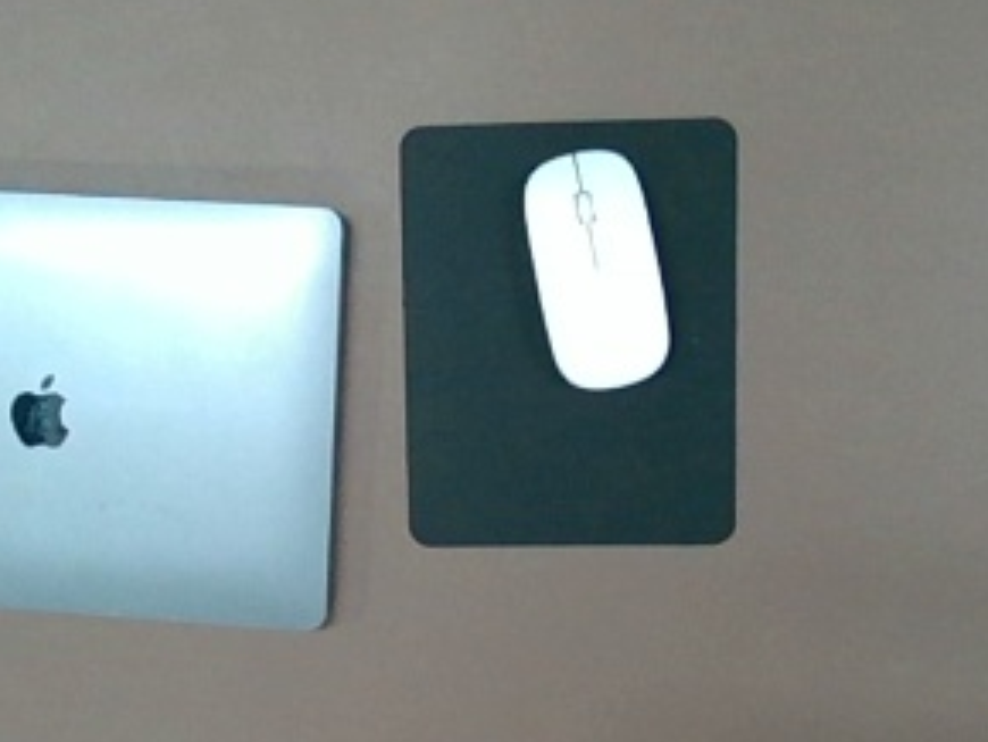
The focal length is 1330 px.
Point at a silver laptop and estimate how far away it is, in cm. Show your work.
Position in the image: (32, 403)
Endpoints: (29, 608), (49, 194)
Span in the image = sqrt((49 - 29)^2 + (608 - 194)^2) = 414 px
True span: about 21.2 cm
Depth = focal length * true span / span in the image = 1330 * 21.2 / 414 = 68.1 cm
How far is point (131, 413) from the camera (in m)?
0.667
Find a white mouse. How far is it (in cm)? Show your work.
Position in the image: (594, 250)
Endpoints: (575, 155), (618, 386)
Span in the image = sqrt((618 - 575)^2 + (386 - 155)^2) = 235 px
True span: about 11.2 cm
Depth = focal length * true span / span in the image = 1330 * 11.2 / 235 = 63.4 cm
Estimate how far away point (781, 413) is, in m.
0.656
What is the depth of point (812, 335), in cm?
65.0
